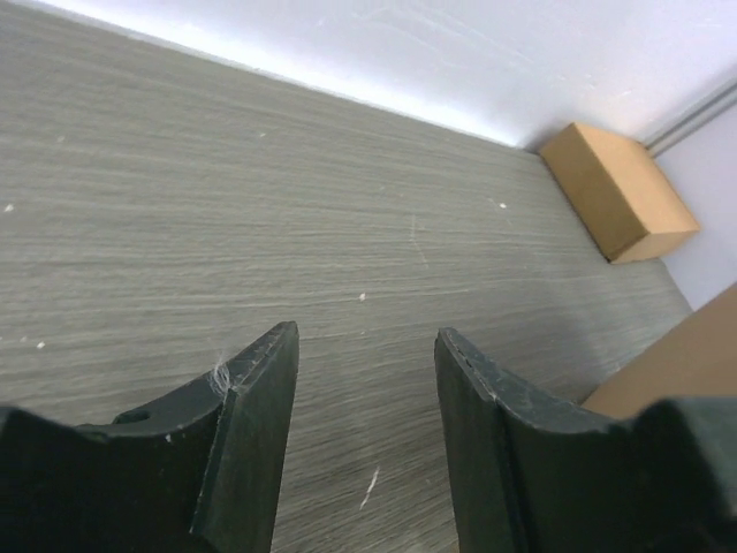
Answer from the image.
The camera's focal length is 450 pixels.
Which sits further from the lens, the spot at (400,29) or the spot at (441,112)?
The spot at (441,112).

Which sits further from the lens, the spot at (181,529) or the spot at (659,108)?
The spot at (659,108).

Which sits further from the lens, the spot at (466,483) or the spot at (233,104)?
The spot at (233,104).

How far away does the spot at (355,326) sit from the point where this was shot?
29.9 cm.

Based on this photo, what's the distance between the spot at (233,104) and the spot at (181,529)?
33.1 cm.

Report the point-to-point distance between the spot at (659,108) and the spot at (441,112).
40.9 cm.

